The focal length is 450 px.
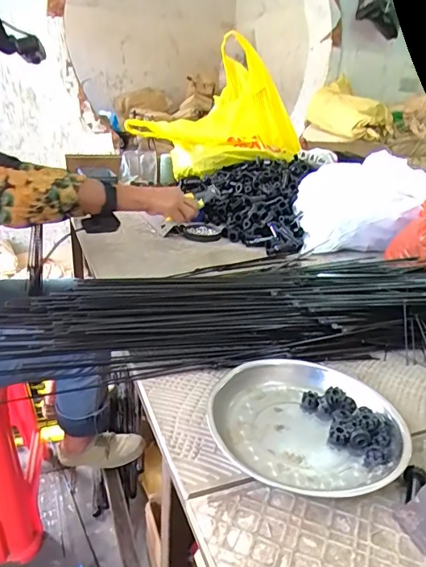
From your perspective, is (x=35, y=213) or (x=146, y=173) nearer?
(x=35, y=213)

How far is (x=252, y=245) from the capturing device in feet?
3.302

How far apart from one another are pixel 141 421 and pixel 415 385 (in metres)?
1.103

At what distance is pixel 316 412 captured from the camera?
0.479m

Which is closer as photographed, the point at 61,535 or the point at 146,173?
the point at 61,535

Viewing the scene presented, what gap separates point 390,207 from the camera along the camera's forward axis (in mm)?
992

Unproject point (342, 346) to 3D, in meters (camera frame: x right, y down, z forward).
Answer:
(0.172, 0.083, 0.594)

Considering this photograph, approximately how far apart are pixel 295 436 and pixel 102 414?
0.770 metres

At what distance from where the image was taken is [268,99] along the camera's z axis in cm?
136.6

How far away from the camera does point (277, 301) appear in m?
0.602

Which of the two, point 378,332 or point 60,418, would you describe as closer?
point 378,332

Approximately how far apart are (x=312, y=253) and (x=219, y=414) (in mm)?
601

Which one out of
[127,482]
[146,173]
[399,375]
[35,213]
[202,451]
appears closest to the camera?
[202,451]

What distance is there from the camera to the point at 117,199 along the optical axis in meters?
0.875

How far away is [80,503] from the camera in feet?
4.251

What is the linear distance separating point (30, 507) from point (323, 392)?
1.004 m

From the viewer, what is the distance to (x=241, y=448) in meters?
0.421

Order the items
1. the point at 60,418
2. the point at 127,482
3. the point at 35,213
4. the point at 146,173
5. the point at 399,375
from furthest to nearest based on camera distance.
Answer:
the point at 146,173, the point at 127,482, the point at 60,418, the point at 35,213, the point at 399,375

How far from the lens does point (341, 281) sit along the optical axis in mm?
641

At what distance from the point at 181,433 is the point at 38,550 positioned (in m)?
0.988

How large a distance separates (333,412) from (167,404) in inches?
6.90

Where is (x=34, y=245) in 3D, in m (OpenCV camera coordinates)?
(-0.466, -0.099, 1.173)

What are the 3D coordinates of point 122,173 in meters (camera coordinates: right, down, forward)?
(-0.289, -0.351, 1.430)
